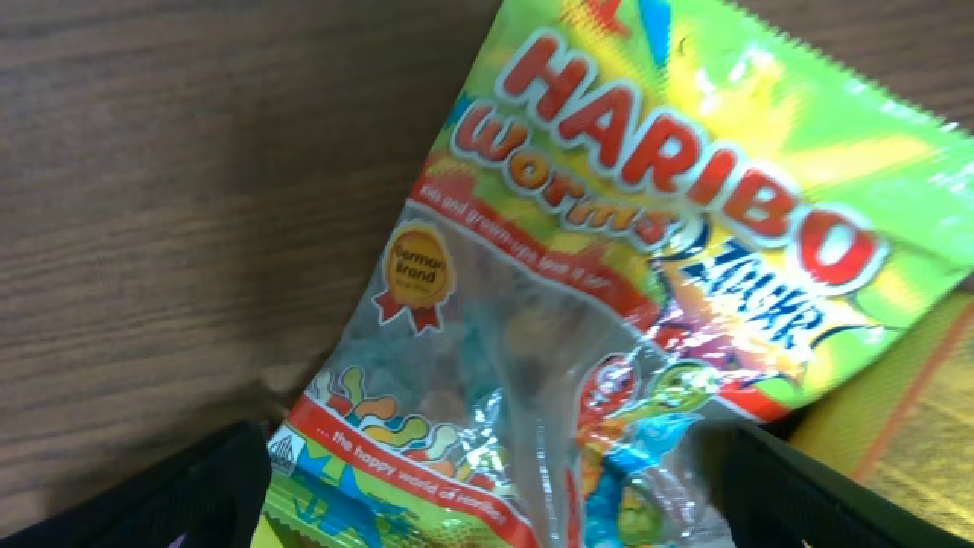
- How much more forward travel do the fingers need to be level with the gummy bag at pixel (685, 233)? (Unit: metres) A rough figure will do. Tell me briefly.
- About 0.05m, forward only.
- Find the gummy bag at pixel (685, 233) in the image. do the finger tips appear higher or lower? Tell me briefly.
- In the image, the finger tips appear lower than the gummy bag at pixel (685, 233).
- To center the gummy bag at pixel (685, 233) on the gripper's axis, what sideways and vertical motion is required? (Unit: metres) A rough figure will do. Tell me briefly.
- Translate 0.05m to the right and 0.03m up.
